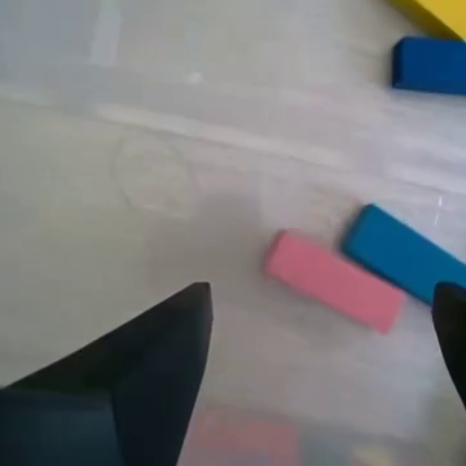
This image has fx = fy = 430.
Question: If the arm slides the pink bar at (335, 280) to the left in the image, does that move it away from or toward the blue bar at (421, 269)?
A. toward
B. away from
Answer: B

Question: Which way, right or left in the camera view, would the blue bar at (421, 269) need to slide to close the horizontal gap with the pink bar at (335, 280)?
A. right
B. left
Answer: B

